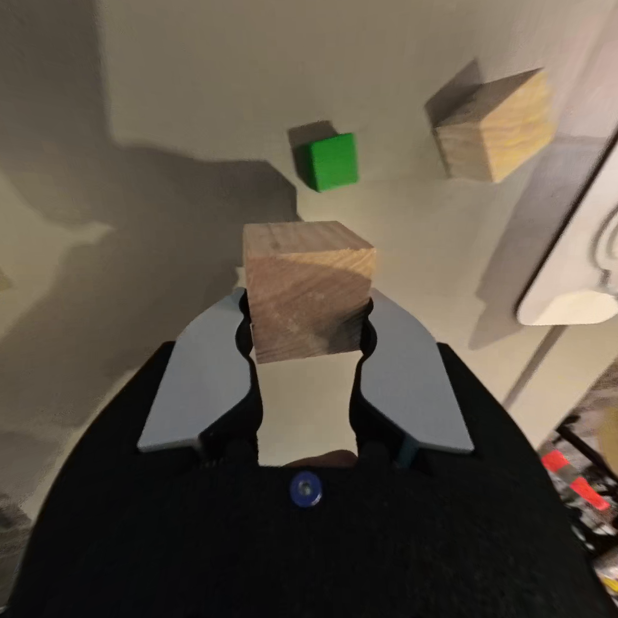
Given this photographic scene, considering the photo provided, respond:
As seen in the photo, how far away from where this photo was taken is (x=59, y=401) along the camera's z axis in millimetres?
203

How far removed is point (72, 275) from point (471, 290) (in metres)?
0.317

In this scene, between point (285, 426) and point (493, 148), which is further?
point (285, 426)

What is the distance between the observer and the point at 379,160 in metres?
0.172

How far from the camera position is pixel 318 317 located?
11.1cm

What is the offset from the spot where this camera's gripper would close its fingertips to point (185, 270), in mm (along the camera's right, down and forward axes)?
(-84, -16, 35)

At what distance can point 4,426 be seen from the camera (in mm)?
203

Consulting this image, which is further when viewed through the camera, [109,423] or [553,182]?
[553,182]

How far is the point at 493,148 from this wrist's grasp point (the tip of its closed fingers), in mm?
132

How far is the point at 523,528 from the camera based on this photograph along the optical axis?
48mm

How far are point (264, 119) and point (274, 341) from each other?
0.415 ft

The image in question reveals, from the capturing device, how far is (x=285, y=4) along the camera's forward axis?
0.126 m

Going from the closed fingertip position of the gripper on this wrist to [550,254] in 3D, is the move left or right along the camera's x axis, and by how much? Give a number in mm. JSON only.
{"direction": "right", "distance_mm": 233}

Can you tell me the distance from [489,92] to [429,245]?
0.097 metres

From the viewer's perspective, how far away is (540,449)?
128.9 centimetres

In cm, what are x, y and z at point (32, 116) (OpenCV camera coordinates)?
(-13.3, -9.2, 12.4)

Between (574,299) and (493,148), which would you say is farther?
(574,299)

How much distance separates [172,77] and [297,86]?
0.063 m

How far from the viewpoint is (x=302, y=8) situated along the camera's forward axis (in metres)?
0.128

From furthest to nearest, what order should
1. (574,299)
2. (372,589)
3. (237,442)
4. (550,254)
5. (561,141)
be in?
(574,299) → (550,254) → (561,141) → (237,442) → (372,589)

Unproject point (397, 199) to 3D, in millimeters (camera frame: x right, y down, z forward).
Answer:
(64, -80, 188)

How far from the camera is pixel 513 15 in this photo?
0.491 ft

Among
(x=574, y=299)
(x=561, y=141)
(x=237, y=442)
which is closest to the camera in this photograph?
(x=237, y=442)

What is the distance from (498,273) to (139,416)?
0.296m

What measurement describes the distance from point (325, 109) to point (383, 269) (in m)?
0.117

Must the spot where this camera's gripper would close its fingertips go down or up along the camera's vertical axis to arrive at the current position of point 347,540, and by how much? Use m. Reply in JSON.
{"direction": "down", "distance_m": 0.048}

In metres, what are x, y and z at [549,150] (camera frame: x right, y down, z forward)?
(0.183, -0.121, 0.197)
